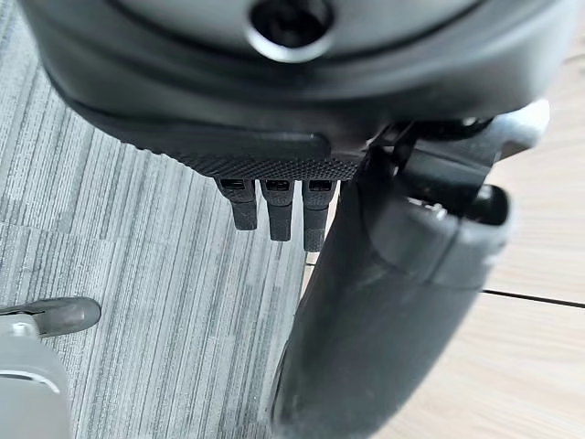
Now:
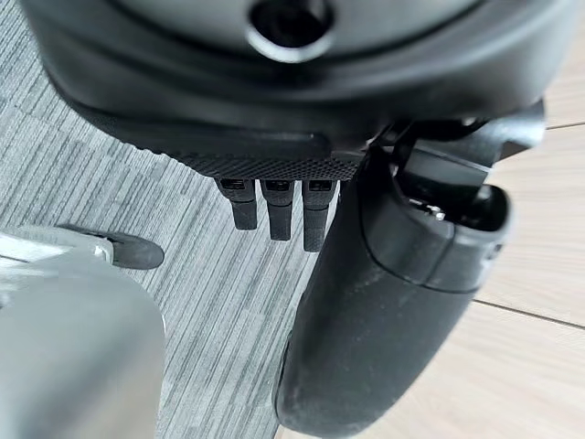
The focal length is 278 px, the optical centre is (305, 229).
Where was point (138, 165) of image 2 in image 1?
[39, 222]
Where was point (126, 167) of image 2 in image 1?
[25, 229]
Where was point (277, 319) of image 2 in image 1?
[249, 335]
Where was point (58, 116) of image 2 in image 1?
out of view
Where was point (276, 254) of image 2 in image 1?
[232, 271]
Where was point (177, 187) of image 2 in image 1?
[94, 233]
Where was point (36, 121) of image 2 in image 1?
out of view
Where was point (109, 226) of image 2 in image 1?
[25, 298]
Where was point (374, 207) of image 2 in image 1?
on the gripper
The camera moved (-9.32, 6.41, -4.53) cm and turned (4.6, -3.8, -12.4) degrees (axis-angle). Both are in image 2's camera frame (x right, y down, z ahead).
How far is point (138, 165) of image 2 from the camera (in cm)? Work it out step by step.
In image 1: (39, 222)
Lens distortion: small
Corrected for the turn = (39, 222) rotated by (-4.6, 3.8, 12.4) degrees = (78, 192)
Shift in x = 78 - 138 = -60 px
Pixels from centre = 78 - 305 = -227 px
Depth = (focal length * move right - pixels from centre * move ahead) / shift = (278 * (-9.32) - (-227) * (-4.53)) / (-60) = (-2590.96 - 1028.31) / (-60) = -3619.27 / (-60) = 60.3 cm
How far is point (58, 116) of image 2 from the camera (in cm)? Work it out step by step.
In image 1: out of view, so can't triangulate
Depth ≈ 51.7 cm
